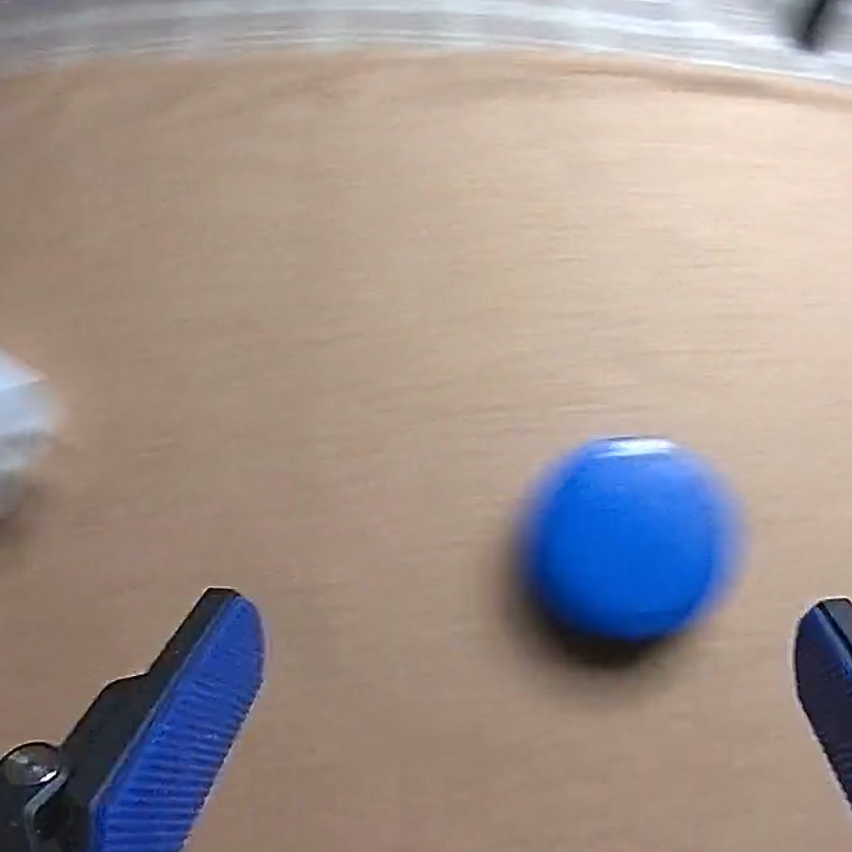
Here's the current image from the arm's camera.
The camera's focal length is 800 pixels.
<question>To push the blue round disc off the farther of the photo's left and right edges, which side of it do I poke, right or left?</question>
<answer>right</answer>
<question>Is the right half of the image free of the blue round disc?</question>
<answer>no</answer>
